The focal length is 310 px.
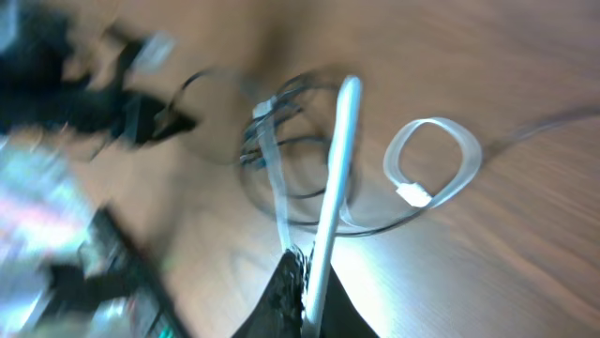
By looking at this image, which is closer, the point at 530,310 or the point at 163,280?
the point at 530,310

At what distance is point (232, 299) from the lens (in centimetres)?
46.3

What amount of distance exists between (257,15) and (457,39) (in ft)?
1.036

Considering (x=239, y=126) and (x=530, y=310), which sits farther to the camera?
(x=239, y=126)

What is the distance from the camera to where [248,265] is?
1.490ft

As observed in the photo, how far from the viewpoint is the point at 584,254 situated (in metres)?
0.264

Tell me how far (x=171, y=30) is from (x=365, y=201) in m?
0.540

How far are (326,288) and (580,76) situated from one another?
350 mm

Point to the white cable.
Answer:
(337, 160)

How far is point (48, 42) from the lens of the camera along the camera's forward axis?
0.267 m

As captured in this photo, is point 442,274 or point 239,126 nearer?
point 442,274

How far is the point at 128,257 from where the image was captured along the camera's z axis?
57.1 cm

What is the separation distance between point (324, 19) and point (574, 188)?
1.154 feet

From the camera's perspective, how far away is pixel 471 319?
30.1 cm

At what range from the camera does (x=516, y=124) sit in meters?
0.301

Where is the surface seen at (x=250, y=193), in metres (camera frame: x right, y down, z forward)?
(-0.071, 0.040, 0.467)

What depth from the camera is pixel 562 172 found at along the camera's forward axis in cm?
27.8

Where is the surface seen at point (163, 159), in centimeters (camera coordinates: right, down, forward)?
(-26.1, -1.7, 59.3)
